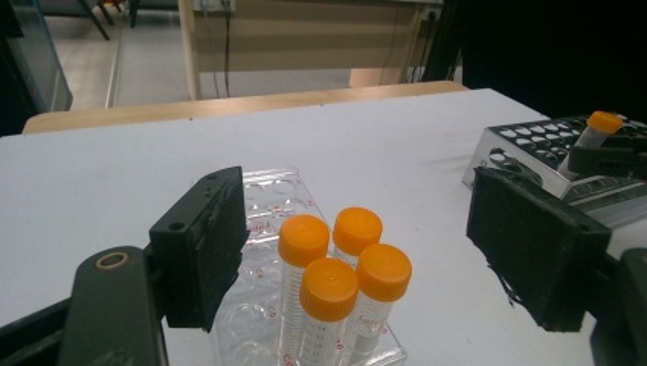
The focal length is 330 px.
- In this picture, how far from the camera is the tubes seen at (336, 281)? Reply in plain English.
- Estimated at 4.6 inches.
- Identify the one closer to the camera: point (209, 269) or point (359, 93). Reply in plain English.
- Point (209, 269) is closer to the camera.
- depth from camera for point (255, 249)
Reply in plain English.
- About 7.7 inches.
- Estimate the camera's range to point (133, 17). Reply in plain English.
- The camera is 132.0 inches from point (133, 17).
